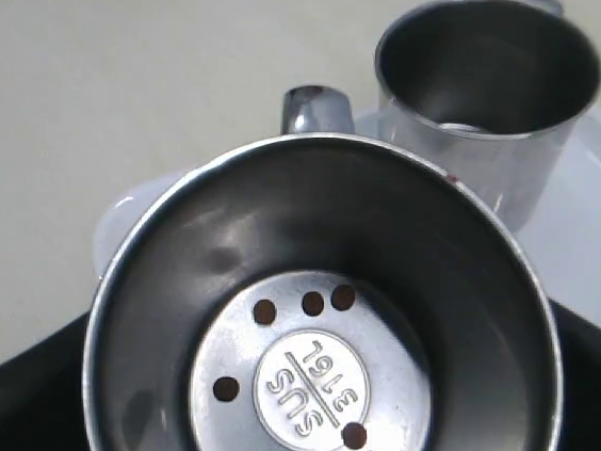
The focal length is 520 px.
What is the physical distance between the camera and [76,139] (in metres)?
0.311

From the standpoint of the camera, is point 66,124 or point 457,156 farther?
point 66,124

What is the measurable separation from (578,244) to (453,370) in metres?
0.185

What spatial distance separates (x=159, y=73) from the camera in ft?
1.120

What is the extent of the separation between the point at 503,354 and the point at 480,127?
0.209 m

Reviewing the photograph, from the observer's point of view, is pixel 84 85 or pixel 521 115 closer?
pixel 521 115

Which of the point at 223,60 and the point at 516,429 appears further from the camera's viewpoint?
the point at 223,60

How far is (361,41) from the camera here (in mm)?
345

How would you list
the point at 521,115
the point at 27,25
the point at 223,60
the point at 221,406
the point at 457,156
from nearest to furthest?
the point at 221,406 → the point at 457,156 → the point at 521,115 → the point at 223,60 → the point at 27,25

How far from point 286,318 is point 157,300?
2.4 cm

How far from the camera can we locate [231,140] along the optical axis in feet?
0.993

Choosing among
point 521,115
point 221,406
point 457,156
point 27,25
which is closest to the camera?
point 221,406

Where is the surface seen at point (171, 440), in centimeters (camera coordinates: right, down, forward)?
(-1.4, 2.3, 5.9)

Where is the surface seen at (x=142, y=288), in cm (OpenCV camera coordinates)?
(-2.5, 1.0, 8.4)

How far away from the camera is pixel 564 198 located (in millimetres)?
262

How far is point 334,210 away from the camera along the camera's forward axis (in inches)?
3.77

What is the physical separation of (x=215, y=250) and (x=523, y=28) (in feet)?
0.628

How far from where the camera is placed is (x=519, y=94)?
0.243m

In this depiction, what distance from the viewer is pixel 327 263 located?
0.348 feet

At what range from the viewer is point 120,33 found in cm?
36.8

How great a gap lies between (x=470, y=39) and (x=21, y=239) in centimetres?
24.1

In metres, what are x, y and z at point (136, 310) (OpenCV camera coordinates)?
(-0.026, 0.013, 0.084)

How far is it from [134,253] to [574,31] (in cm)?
20.1
